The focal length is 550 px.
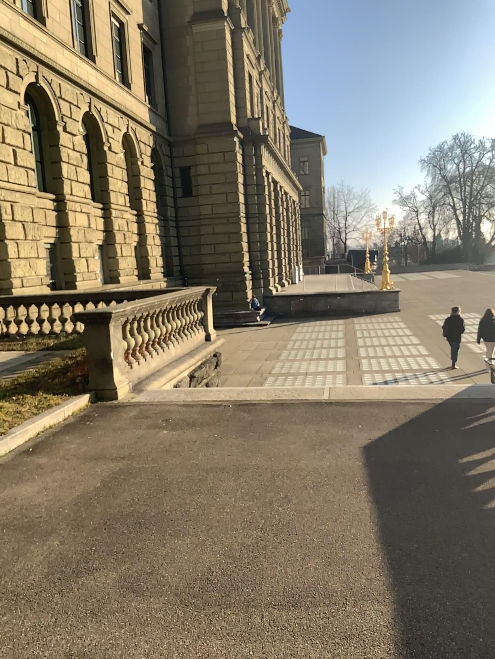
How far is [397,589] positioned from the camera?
253 cm

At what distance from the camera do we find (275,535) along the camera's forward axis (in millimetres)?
3066

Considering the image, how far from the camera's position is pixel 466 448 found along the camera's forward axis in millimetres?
4219

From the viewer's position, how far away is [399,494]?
3.50m

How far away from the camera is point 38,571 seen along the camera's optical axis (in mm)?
2814

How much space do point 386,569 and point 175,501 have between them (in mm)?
1444

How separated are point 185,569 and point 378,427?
2.57 metres

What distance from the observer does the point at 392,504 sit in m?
3.37

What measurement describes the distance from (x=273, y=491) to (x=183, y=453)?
1.05 metres

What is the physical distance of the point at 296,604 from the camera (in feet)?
8.05

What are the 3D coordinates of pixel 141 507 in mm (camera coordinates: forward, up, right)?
(3504, -1181, -667)

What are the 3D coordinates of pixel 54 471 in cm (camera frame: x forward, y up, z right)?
(416, -113, -145)

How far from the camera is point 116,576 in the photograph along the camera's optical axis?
8.98ft

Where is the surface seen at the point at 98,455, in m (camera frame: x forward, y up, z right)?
(4.44, -1.08, -1.20)

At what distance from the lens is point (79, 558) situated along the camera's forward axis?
9.57 ft
